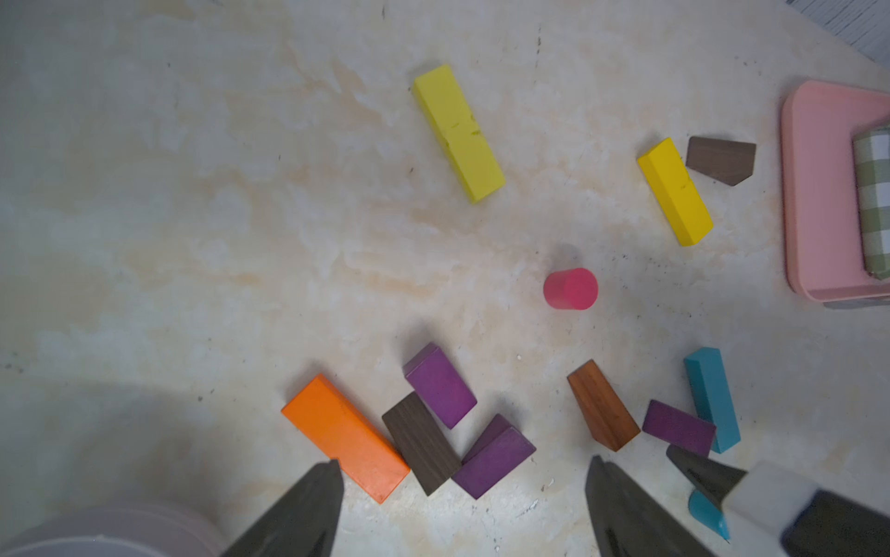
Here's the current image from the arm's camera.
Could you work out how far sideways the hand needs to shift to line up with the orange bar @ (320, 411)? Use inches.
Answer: The side-to-side move that centers the gripper on the orange bar @ (320, 411) is 3.5 in to the left.
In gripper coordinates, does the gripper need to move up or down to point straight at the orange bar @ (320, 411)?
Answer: For pointing at the orange bar @ (320, 411), the required vertical shift in the gripper's frame is down.
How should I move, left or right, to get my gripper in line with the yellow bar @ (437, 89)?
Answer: To grasp the yellow bar @ (437, 89), the jaws have to slide left.
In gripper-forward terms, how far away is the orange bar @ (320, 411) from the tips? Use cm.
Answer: The gripper's remaining advance to be level with the orange bar @ (320, 411) is 8.6 cm.
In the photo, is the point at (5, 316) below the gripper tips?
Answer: Nope.
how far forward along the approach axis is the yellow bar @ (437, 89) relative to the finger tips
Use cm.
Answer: Projected onto the approach axis, the distance from the fingertips to the yellow bar @ (437, 89) comes to 19.9 cm.
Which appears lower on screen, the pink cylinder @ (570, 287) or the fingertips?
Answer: The fingertips are lower in the camera image.
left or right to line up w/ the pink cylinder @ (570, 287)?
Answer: The lateral correction needed for the pink cylinder @ (570, 287) is to the right.
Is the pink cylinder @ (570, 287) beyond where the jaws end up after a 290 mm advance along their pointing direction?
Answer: Nope.
